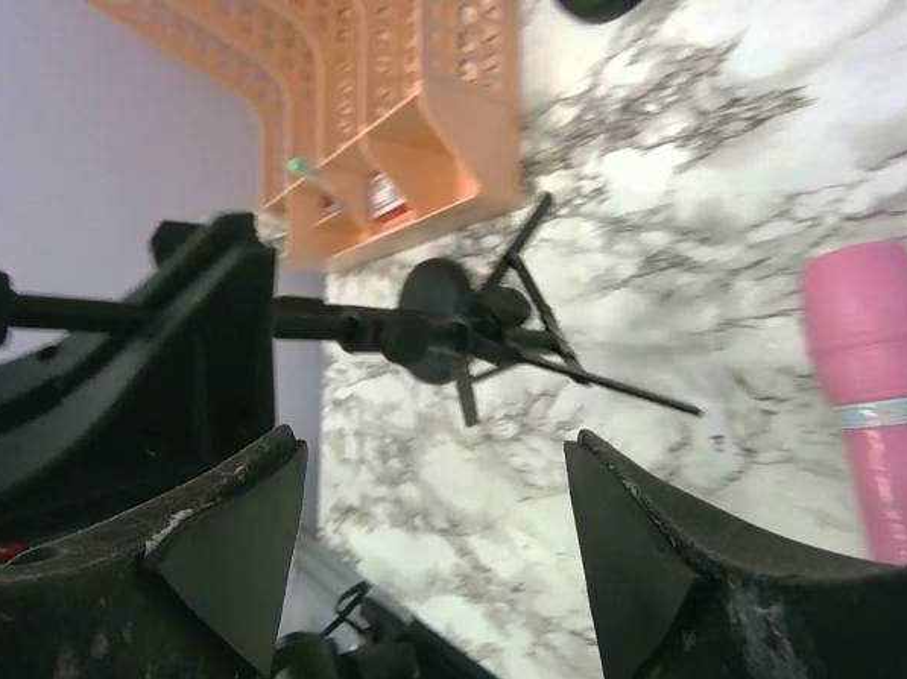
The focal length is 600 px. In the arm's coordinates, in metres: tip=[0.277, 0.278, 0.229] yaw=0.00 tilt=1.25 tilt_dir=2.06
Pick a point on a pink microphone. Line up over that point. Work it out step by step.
Pink microphone: at (869, 307)
Going straight down, the gripper lands at: (831, 439)
Gap right in the image ≈ 0.037 m
Gap up in the image ≈ 0.048 m
Image right, in the arm's axes = (cos(yaw), sin(yaw)) = (cos(0.00), sin(0.00)) = (1.000, 0.000)
Image up, in the arm's axes = (-sin(yaw), cos(yaw)) = (0.000, 1.000)
Move = gap right × image right + gap up × image up = 0.037 × (1.000, 0.000) + 0.048 × (0.000, 1.000) = (0.037, 0.048) m
Target = tip + move = (0.277, 0.278) + (0.037, 0.048) = (0.314, 0.326) m
Distance to move = √(0.037² + 0.048²) = 0.061 m
Lined up before moving (within 0.02 m)? 0.061 ≥ 0.02, so no
